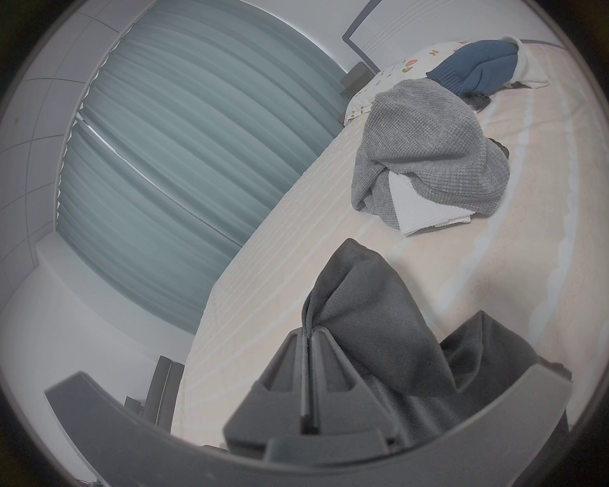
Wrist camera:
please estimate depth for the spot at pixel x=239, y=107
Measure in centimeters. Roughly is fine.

93 centimeters

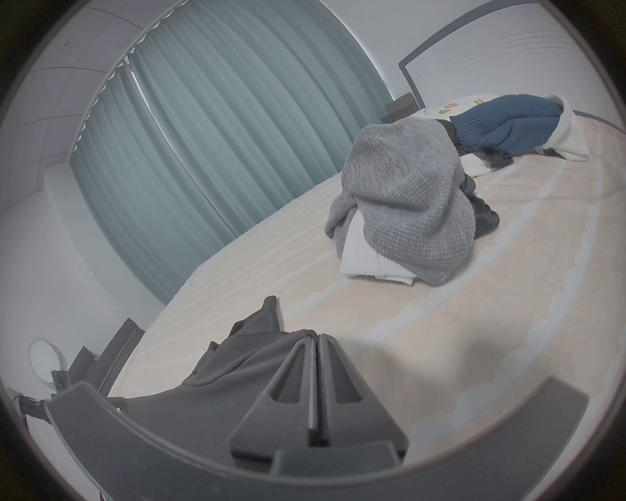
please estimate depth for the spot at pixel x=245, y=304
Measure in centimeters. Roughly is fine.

27 centimeters

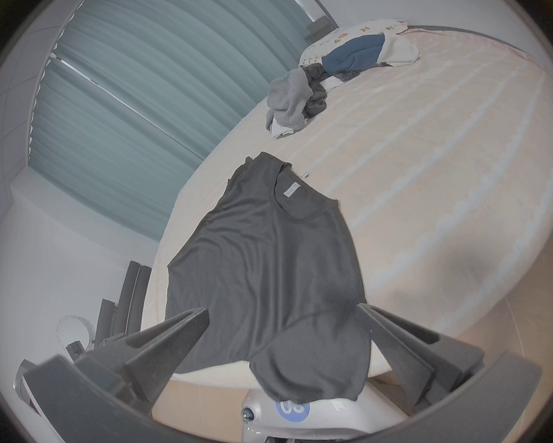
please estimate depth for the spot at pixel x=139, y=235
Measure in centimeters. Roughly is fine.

204 centimeters

